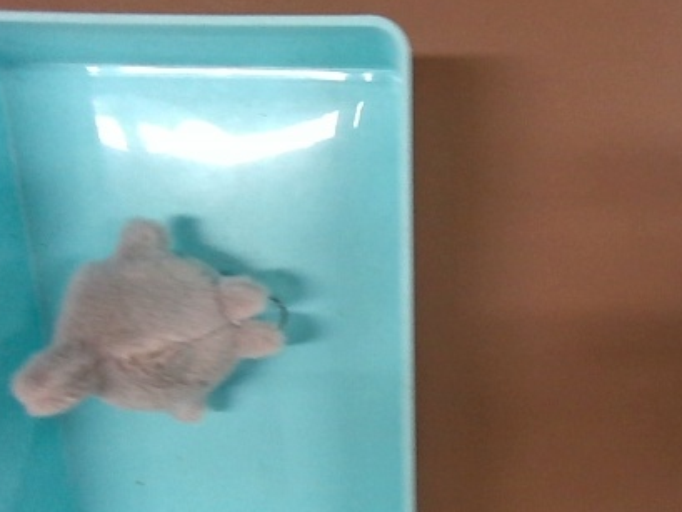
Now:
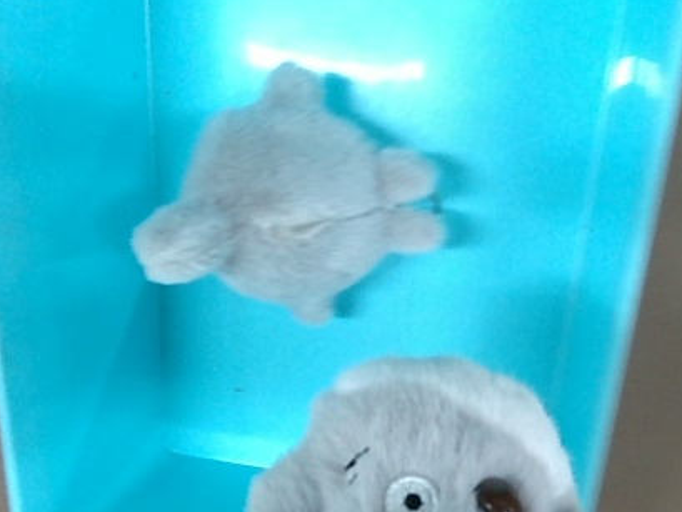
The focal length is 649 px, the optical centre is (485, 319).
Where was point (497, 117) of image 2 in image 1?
[321, 236]
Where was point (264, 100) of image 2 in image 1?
[116, 253]
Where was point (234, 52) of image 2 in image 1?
[98, 206]
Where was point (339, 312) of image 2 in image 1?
[216, 408]
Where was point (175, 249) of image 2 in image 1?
[47, 388]
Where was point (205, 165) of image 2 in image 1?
[70, 315]
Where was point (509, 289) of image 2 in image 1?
[354, 371]
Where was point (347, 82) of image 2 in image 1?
[195, 221]
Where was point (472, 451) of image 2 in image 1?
out of view
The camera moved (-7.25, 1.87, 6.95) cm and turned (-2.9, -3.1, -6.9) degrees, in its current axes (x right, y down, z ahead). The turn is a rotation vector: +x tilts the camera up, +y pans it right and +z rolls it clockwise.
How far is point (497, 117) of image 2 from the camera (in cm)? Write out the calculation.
Match in image 1: (321, 236)
Lens distortion: small
Without the rotation = (321, 236) rotated by (2.9, 3.1, 6.9) degrees = (370, 187)
Disparity in x = 370 - 497 = -127 px
Pixels from centre = 370 - 485 = -115 px
Depth = (focal length · move right - pixels from centre · move ahead) / disparity = (649 · (-7.25) - (-115) · 6.95) / (-127) = (-4705.25 - (-799.25)) / (-127) = -3906 / (-127) = 30.8 cm
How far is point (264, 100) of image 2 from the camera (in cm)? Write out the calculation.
Match in image 1: (116, 253)
Lens distortion: small
Without the rotation = (116, 253) rotated by (2.9, 3.1, 6.9) degrees = (171, 181)
Disparity in x = 171 - 264 = -93 px
Pixels from centre = 171 - 485 = -314 px
Depth = (focal length · move right - pixels from centre · move ahead) / disparity = (649 · (-7.25) - (-314) · 6.95) / (-93) = (-4705.25 - (-2182.3)) / (-93) = -2522.95 / (-93) = 27.1 cm
